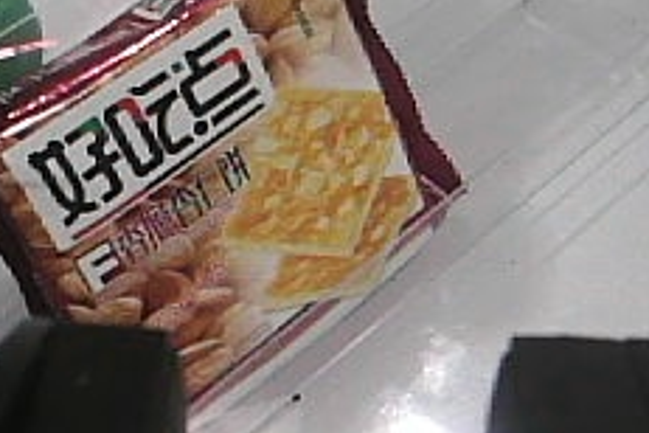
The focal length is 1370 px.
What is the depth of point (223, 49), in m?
0.400
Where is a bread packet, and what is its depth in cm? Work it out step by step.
Location: (223, 167)
Edge pixels: (28, 299), (390, 51)
Apparent span = sqrt((390 - 28)^2 + (299 - 51)^2) = 439 px
Real span ≈ 13.6 cm
Distance = focal length * real span / apparent span = 1370 * 13.6 / 439 = 42.4 cm
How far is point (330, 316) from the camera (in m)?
0.459
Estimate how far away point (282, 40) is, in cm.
41.2
